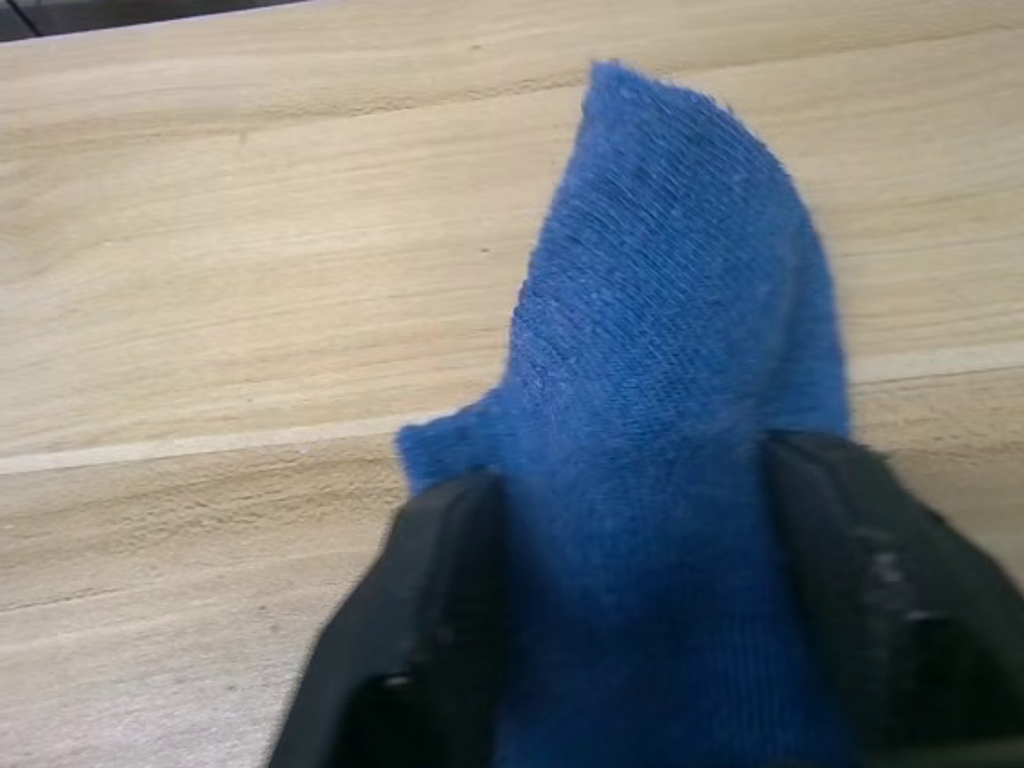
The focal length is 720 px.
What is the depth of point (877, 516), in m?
0.073
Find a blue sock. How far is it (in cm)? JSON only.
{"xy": [676, 336], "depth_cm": 9.4}
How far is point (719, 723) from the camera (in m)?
0.085
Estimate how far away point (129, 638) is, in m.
0.115
